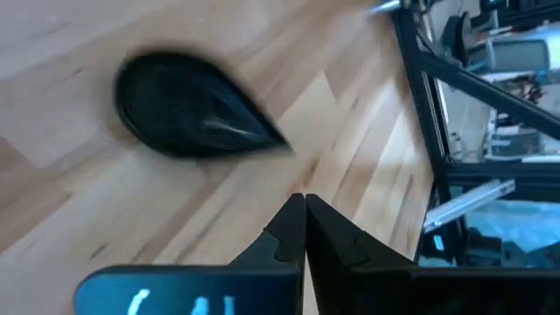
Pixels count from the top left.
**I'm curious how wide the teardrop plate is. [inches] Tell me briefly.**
In reality, the teardrop plate is 2.0 inches wide.

